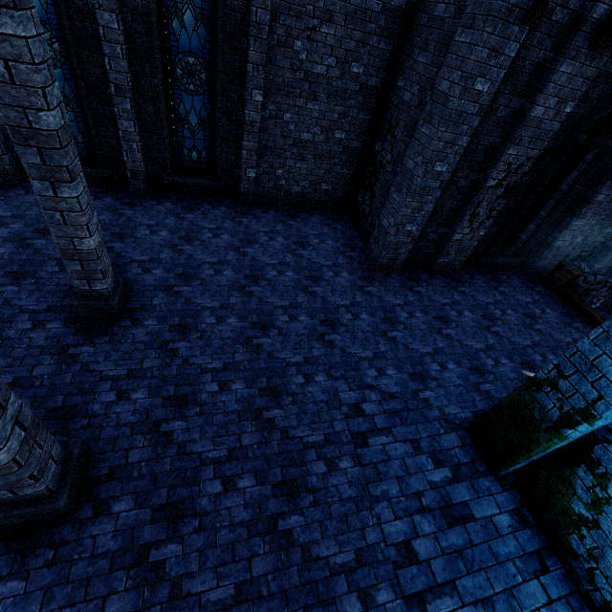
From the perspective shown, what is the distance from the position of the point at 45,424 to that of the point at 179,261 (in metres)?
3.99

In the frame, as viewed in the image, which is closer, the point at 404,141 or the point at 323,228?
the point at 404,141

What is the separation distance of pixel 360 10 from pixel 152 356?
8.71 m

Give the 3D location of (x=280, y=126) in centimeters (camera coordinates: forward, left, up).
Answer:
(834, 69, 489)

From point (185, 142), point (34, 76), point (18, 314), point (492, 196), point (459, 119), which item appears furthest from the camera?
point (185, 142)

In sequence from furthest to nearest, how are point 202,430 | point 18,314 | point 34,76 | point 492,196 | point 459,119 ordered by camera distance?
point 492,196
point 459,119
point 18,314
point 202,430
point 34,76

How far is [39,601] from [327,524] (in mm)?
3134

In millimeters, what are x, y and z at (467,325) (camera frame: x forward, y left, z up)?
(7664, -4036, -491)

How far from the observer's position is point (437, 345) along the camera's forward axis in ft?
22.7

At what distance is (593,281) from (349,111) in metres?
10.7

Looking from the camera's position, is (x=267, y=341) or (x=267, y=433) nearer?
(x=267, y=433)

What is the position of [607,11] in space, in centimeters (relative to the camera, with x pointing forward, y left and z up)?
(521, -514, 501)

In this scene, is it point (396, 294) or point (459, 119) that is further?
point (396, 294)

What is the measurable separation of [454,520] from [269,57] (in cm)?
989

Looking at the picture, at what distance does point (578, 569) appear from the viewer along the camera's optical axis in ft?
13.5

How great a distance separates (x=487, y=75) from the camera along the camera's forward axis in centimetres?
550

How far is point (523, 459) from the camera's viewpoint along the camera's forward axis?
4.54 meters

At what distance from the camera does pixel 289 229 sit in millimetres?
9141

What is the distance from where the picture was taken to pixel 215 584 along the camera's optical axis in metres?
3.44

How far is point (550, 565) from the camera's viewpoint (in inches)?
169

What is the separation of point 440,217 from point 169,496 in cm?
819

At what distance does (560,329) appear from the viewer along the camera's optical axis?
8.40 meters

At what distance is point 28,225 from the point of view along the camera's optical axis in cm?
691
